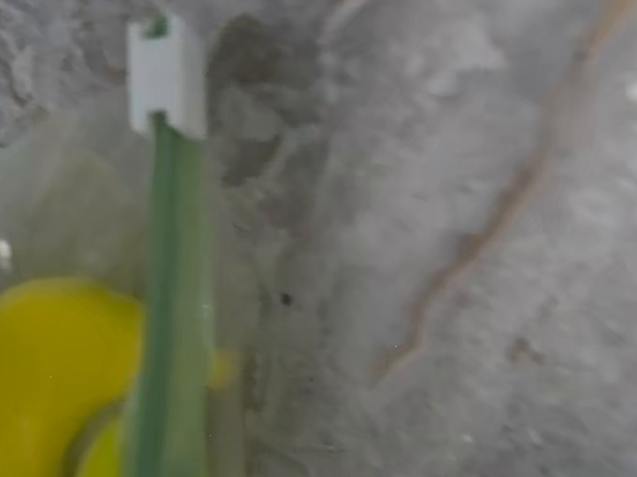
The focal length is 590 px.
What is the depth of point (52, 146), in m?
0.122
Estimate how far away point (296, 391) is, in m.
0.117
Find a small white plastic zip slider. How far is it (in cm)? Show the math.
Pixel: (167, 54)
Edge pixels: (165, 13), (167, 122)
Size in pixels = √((167 − 165)² + (122 − 13)²) = 109 px
True size ≈ 1.7 cm
Depth = focal length × true size ÷ size in pixels = 590 × 1.7 ÷ 109 = 9.2 cm
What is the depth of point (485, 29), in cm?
7.7
